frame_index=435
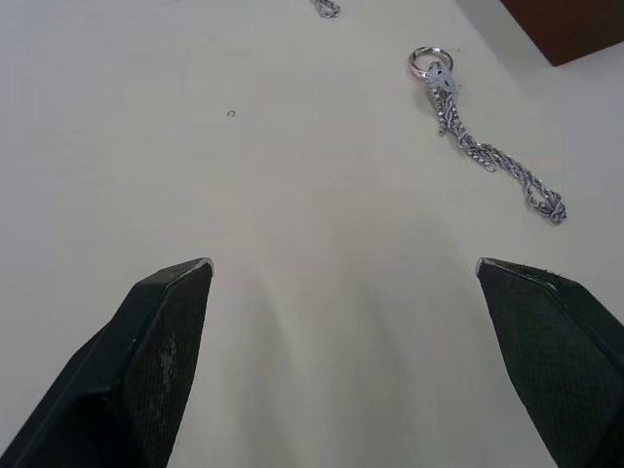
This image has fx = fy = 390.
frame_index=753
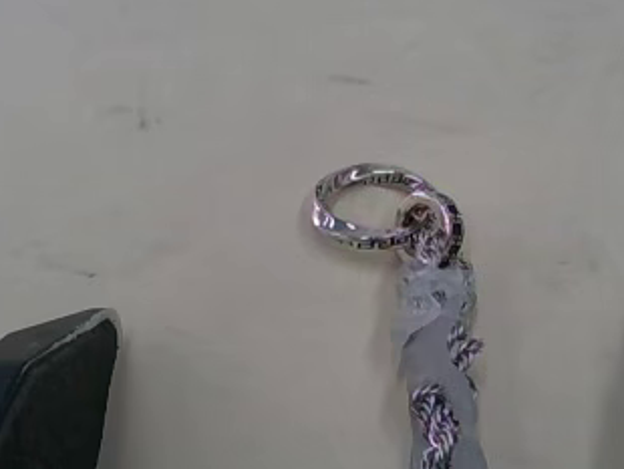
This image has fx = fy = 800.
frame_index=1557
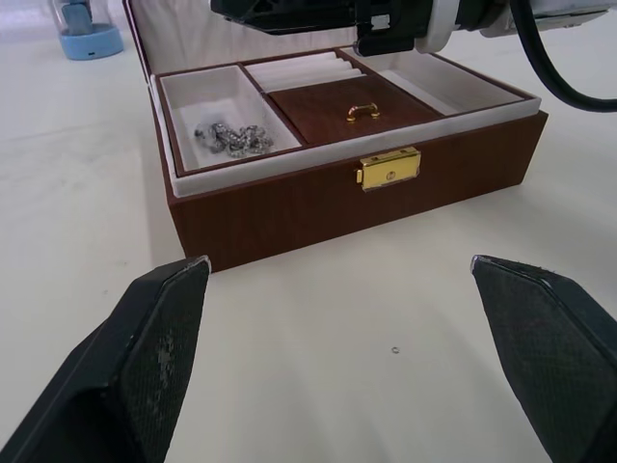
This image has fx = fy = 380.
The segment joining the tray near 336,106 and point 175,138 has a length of 93 mm.
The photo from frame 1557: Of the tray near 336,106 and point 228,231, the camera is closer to point 228,231.
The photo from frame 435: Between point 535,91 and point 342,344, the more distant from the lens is point 535,91.
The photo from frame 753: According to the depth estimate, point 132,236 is 115 mm from the camera.
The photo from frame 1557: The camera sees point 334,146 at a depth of 190 mm.
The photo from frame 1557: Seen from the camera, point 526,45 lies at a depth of 174 mm.
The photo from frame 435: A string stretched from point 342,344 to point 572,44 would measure 163 mm.
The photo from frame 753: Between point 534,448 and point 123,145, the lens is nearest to point 534,448.
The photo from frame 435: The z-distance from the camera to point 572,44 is 167 mm.
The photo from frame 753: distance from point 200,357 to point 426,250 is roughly 35 mm
